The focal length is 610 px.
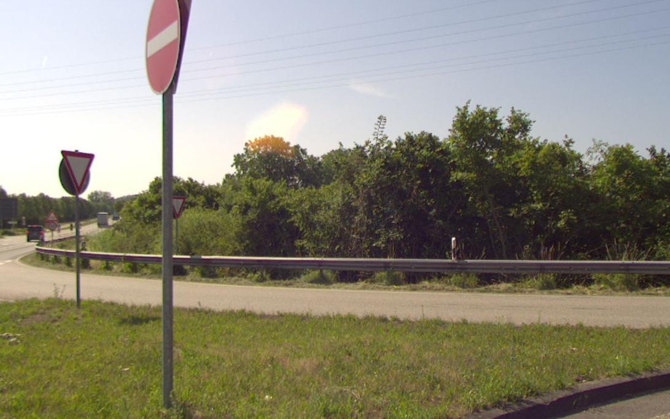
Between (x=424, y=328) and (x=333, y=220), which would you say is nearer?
(x=424, y=328)

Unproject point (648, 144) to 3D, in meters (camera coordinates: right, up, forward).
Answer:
(12.84, 2.54, 25.52)

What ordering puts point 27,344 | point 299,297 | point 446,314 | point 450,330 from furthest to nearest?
point 299,297 → point 446,314 → point 450,330 → point 27,344

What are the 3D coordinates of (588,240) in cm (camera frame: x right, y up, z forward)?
(1067, -126, 2599)

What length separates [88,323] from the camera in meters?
9.00

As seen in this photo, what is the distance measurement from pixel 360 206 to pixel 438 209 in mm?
2987

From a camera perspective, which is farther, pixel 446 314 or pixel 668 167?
pixel 668 167

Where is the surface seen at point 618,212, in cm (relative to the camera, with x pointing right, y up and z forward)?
(1004, -11, 2198)

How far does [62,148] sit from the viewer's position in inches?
399

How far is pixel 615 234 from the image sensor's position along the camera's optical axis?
82.7 ft

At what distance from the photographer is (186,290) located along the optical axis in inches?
612

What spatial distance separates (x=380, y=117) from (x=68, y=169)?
44.9 feet

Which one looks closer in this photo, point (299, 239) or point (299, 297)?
point (299, 297)

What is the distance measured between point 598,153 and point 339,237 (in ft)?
38.0

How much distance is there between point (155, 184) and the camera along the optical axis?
2104 inches

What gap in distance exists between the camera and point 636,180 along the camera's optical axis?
22417 millimetres

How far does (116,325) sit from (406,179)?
1845cm

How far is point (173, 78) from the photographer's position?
4420mm

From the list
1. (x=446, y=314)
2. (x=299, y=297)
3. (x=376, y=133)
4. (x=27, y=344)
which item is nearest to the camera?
(x=27, y=344)

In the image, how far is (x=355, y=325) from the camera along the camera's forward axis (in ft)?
28.7

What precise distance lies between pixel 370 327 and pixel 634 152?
58.4 ft

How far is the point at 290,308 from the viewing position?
1194cm

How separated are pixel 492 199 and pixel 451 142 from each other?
8.26 feet
